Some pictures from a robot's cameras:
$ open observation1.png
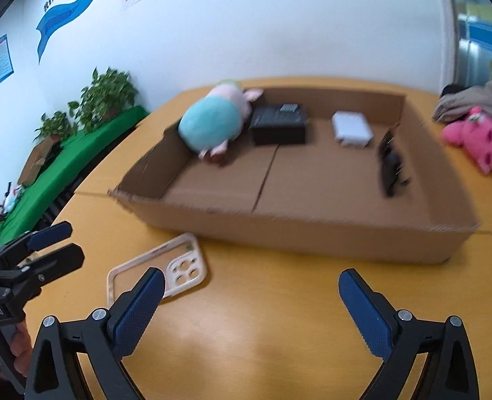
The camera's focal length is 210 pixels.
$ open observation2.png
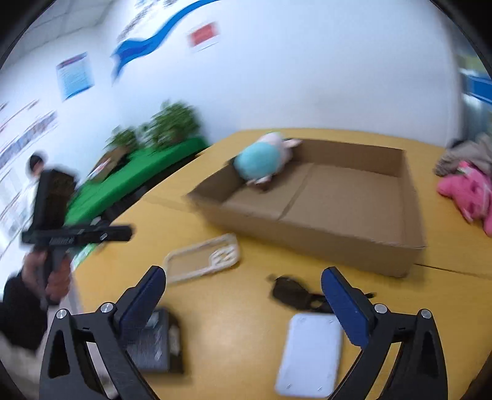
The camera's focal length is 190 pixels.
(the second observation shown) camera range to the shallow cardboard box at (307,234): 10 inches
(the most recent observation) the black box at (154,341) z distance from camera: 7 inches
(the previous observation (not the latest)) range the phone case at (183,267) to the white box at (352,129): 14 inches
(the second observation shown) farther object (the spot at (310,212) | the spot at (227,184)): The spot at (227,184)
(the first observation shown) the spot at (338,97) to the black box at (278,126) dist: 7 inches
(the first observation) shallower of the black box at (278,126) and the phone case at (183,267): The phone case
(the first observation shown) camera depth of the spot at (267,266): 9 inches
